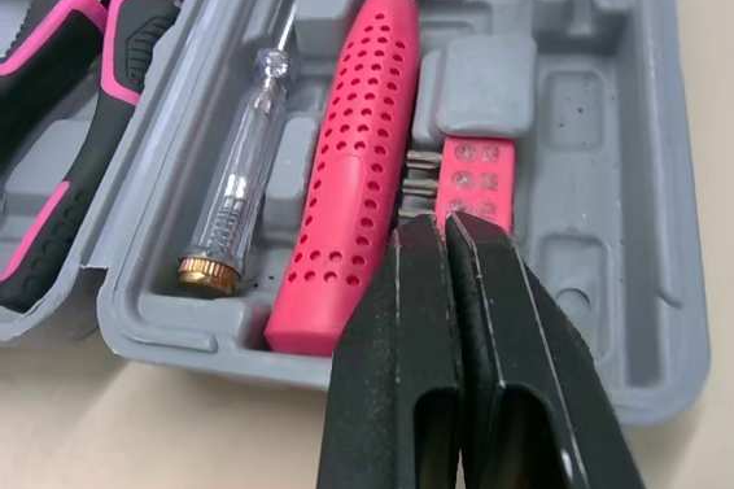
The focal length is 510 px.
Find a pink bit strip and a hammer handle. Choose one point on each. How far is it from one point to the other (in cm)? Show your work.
Pink bit strip: at (472, 177), depth: about 11.3 cm
Hammer handle: at (350, 169), depth: about 11.5 cm
Difference in the image plane: about 2.7 cm
Depth difference = 11.5 - 11.3 = 0.2 cm
Straight-line distance = sqrt(difference in the image plane^2 + depth difference^2) = sqrt(2.7^2 + 0.2^2) = 2.7 cm
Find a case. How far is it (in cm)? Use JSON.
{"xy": [647, 257], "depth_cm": 10.2}
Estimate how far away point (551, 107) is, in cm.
13.2
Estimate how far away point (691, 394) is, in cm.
8.4
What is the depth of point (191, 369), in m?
0.099
